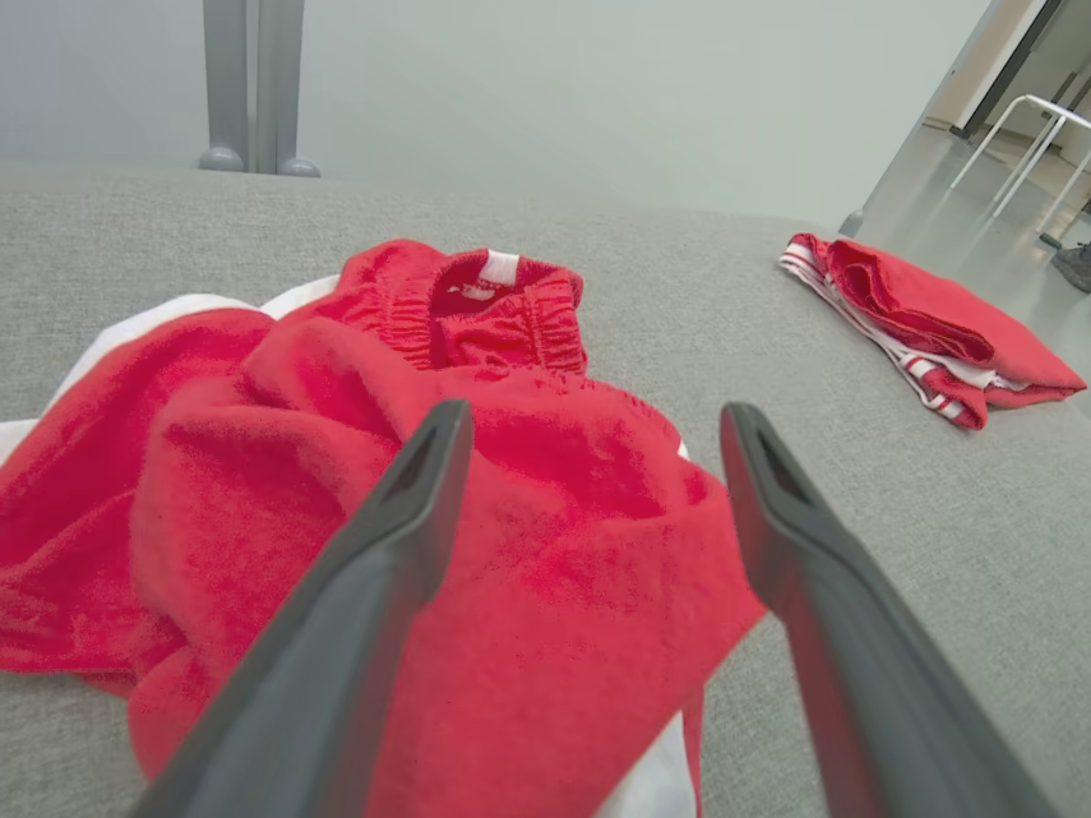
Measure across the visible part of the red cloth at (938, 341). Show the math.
Actual size ≈ 20.0 cm
Edge pixels: (791, 243), (1031, 403)
Size in pixels = sqrt((1031 - 791)^2 + (403 - 243)^2) = 288 px
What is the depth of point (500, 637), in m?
0.11
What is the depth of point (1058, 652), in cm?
26.7
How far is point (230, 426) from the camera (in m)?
0.12
